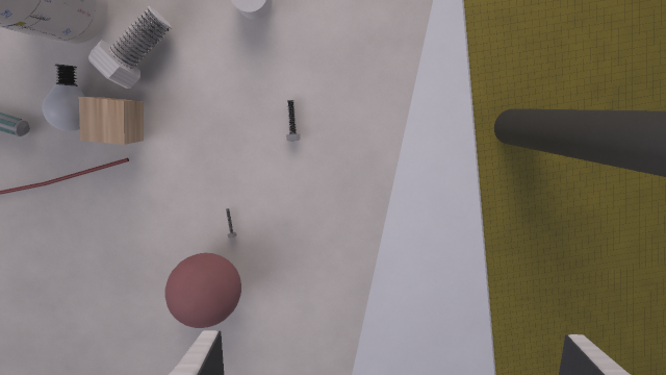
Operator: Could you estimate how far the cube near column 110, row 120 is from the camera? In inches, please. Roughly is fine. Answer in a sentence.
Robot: Seen from the camera, the cube near column 110, row 120 lies at a depth of 11 in.
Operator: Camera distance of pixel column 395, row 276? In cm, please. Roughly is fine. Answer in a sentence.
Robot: From where the picture was taken, pixel column 395, row 276 is about 34 cm away.
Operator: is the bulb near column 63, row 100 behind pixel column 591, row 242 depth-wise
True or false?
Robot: False.
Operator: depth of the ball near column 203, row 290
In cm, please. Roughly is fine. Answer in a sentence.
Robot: Along the camera's viewing axis, the ball near column 203, row 290 is 28 cm out.
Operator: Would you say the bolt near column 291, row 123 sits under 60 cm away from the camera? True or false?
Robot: True.
